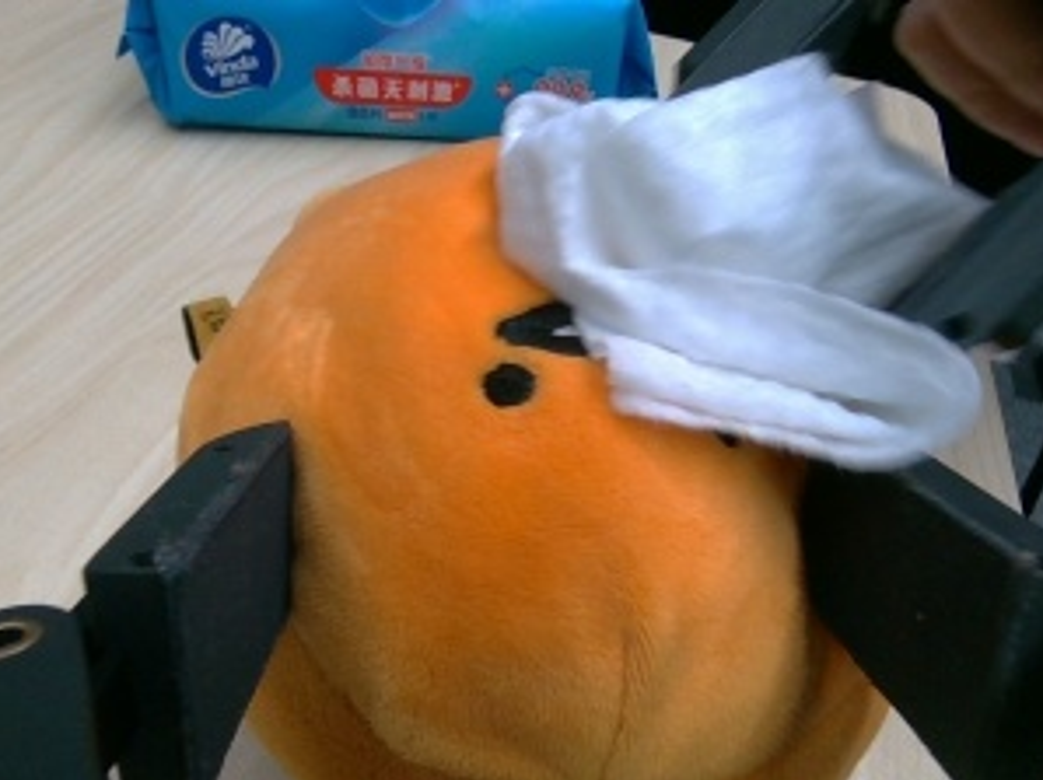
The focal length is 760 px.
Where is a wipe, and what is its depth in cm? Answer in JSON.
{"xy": [726, 222], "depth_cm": 8.6}
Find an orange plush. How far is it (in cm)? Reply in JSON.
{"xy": [558, 673], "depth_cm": 8.2}
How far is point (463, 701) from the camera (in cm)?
7.5
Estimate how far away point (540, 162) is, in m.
0.096
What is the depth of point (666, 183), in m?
0.087
